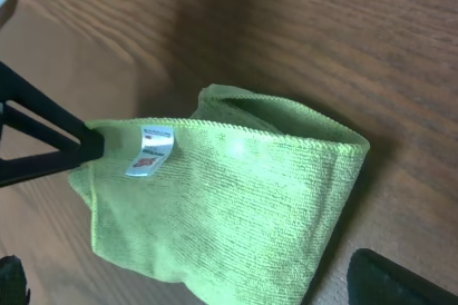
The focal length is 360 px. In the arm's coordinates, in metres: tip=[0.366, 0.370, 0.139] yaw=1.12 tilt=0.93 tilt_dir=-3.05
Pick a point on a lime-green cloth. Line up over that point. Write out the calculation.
Lime-green cloth: at (217, 225)
Where the gripper would land: (310, 277)
Gap right in the image: about -0.045 m
Gap up in the image: about 0.028 m
Image right, in the arm's axes = (cos(yaw), sin(yaw)) = (cos(1.12), sin(1.12)) = (0.436, 0.900)
Image up, in the arm's axes = (-sin(yaw), cos(yaw)) = (-0.900, 0.436)
Move = gap right * image right + gap up * image up = -0.045 * (0.436, 0.900) + 0.028 * (-0.900, 0.436) = (-0.045, -0.028) m
Goal = tip + move = (0.366, 0.370) + (-0.045, -0.028) = (0.321, 0.342) m
Distance to move = sqrt((-0.045)^2 + (-0.028)^2) = 0.053 m
Lined up already (within 0.02 m)? 0.053 >= 0.02, so no
